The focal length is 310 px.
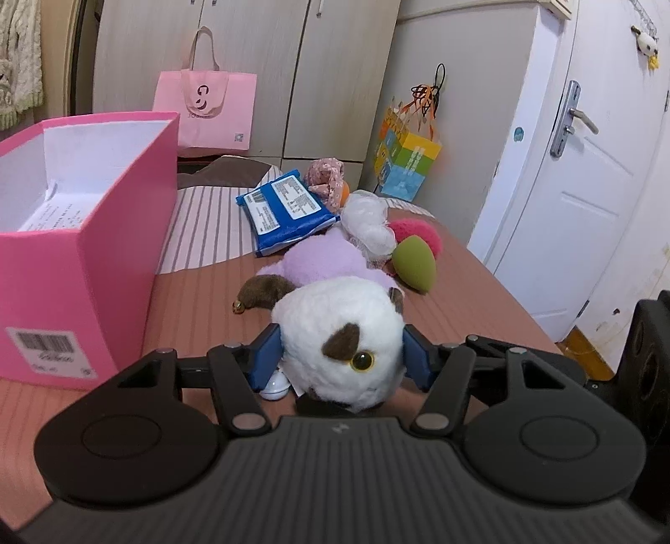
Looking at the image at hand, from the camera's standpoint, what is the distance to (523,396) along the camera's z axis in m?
0.06

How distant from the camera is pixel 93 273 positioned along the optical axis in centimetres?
10.0

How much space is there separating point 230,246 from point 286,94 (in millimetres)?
866

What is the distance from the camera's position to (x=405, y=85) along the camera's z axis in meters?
0.98

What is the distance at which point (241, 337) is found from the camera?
0.20 metres

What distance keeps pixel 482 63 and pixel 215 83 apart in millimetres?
755

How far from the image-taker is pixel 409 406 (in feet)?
0.59

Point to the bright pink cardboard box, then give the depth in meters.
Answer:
(84, 260), 0.091 meters

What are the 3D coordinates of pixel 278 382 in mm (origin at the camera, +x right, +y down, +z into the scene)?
(-34, 70, 164)

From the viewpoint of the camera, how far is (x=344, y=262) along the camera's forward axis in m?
0.24

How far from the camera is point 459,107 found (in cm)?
73.1

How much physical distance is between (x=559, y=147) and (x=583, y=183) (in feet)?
0.70

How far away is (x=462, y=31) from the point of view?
0.68 metres

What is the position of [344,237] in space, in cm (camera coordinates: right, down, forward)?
(0.6, -1.9, 28.9)

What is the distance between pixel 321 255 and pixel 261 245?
72 millimetres

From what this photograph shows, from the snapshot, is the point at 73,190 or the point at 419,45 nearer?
the point at 73,190

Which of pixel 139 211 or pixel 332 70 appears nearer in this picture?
pixel 139 211

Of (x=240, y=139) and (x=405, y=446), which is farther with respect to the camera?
(x=240, y=139)
